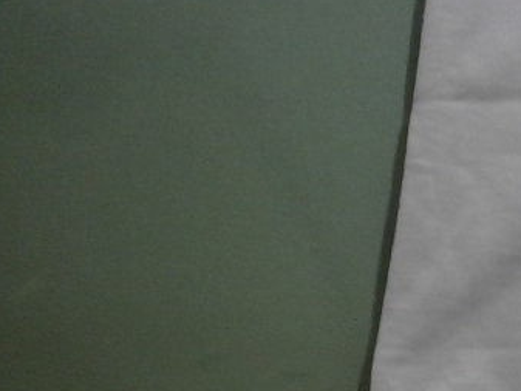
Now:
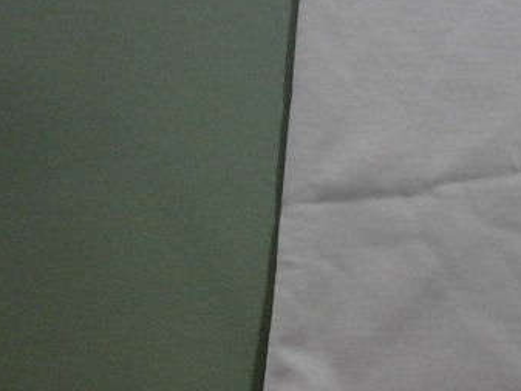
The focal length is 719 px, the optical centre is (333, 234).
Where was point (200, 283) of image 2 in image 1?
[319, 184]
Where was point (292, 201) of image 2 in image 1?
[426, 97]
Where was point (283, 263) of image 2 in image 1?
[412, 168]
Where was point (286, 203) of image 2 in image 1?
[419, 99]
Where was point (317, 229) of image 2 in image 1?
[452, 130]
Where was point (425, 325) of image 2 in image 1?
out of view
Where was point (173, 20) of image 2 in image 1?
out of view
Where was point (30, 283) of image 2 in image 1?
[132, 172]
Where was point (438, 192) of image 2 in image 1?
out of view
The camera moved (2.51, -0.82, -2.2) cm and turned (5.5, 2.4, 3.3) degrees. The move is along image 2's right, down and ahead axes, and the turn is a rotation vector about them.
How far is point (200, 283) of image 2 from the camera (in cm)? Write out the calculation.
Match in image 1: (319, 184)
Lens distortion: small
Corrected for the turn = (319, 184) rotated by (-5.5, -2.4, -3.3) degrees = (288, 255)
Disparity in x = 288 - 200 = 88 px
Pixels from centre = 288 - 333 = -45 px
Depth = (focal length * move right - pixels from centre * move ahead) / disparity = (719 * 2.51 - (-45) * (-2.2)) / 88 = (1804.69 - 99) / 88 = 1705.69 / 88 = 19.4 cm
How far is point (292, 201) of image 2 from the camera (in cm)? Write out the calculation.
Match in image 1: (426, 97)
Lens distortion: small
Corrected for the turn = (426, 97) rotated by (-5.5, -2.4, -3.3) degrees = (389, 164)
Disparity in x = 389 - 292 = 97 px
Pixels from centre = 389 - 333 = 56 px
Depth = (focal length * move right - pixels from centre * move ahead) / disparity = (719 * 2.51 - 56 * (-2.2)) / 97 = (1804.69 - (-123.2)) / 97 = 1927.89 / 97 = 19.9 cm
